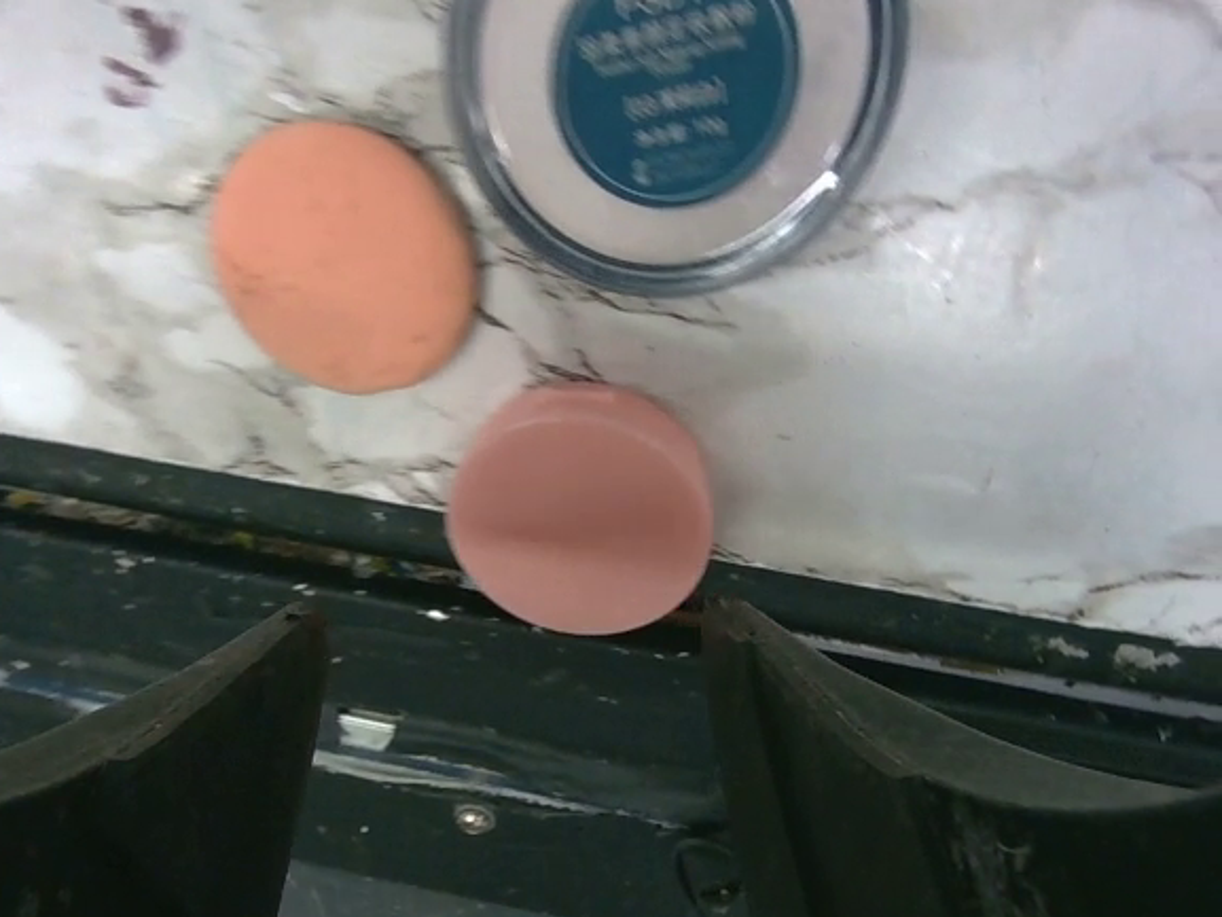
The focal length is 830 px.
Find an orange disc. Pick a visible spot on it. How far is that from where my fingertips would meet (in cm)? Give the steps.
Where the fingertips would meet: at (518, 623), depth ~ 14.9 cm
Orange disc: at (344, 248), depth ~ 15.8 cm
Forward = object depth - fingertip depth = 15.8 - 14.9 = 0.9 cm
Right of the fingertips ~ -3.4 cm
Down from the fingertips ~ -7.0 cm
Distance = sqrt(forward**2 + right**2 + down**2) = sqrt(0.9**2 + (-3.4)**2 + (-7.0)**2) = 7.8 cm
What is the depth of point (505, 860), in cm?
26.2
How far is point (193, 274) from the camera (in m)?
0.173
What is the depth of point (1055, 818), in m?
0.048
